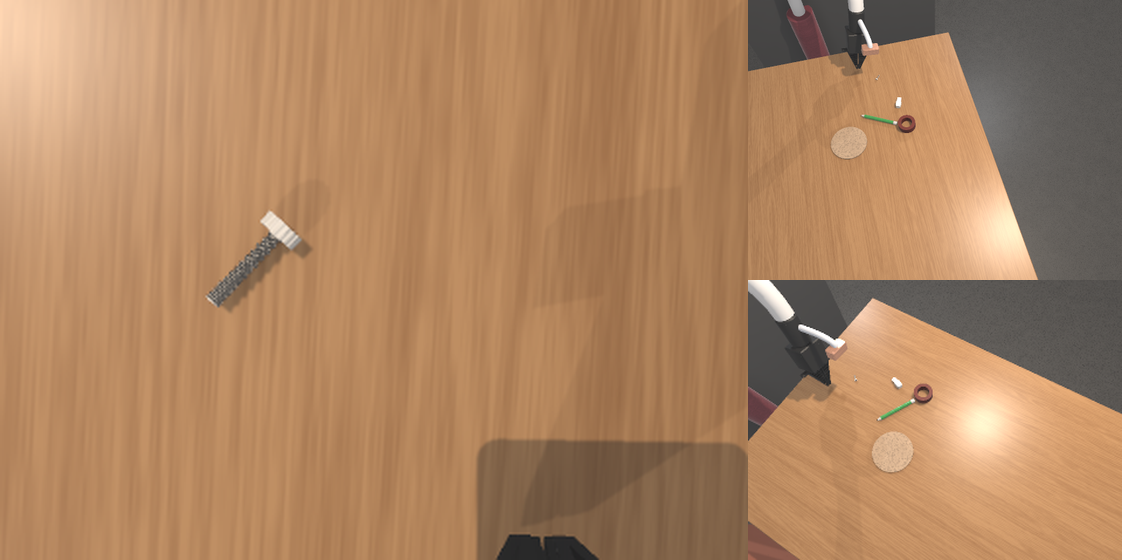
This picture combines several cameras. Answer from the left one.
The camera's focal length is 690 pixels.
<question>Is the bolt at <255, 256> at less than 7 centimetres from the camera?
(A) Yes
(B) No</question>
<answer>B</answer>
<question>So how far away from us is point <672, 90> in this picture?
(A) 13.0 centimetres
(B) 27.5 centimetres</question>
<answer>A</answer>
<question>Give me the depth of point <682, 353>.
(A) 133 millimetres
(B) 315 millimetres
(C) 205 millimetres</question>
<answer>A</answer>
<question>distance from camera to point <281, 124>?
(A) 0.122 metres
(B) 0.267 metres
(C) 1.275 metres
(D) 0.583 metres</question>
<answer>A</answer>
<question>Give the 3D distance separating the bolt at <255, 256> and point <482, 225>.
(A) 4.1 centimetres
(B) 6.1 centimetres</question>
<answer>A</answer>
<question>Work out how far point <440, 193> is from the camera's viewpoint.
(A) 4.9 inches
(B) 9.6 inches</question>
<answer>A</answer>
